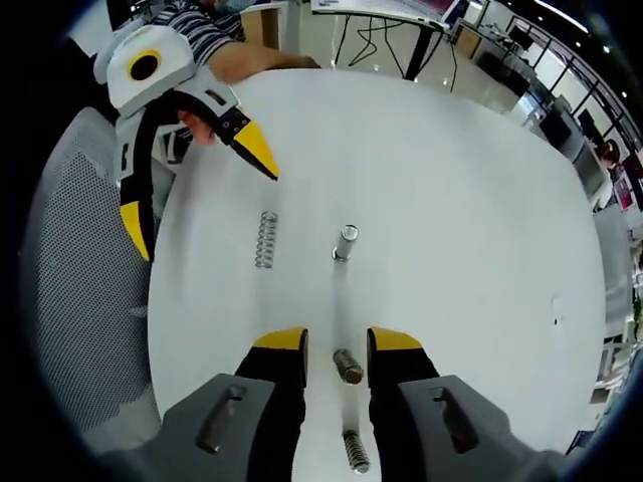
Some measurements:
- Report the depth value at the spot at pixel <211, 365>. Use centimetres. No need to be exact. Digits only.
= 15
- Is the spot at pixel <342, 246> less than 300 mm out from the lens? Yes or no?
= yes
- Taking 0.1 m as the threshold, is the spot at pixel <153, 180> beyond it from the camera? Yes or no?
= yes
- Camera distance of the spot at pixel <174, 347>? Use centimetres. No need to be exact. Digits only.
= 15
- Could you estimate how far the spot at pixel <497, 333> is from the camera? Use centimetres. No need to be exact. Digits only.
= 18
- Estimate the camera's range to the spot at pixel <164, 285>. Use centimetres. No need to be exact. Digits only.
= 17
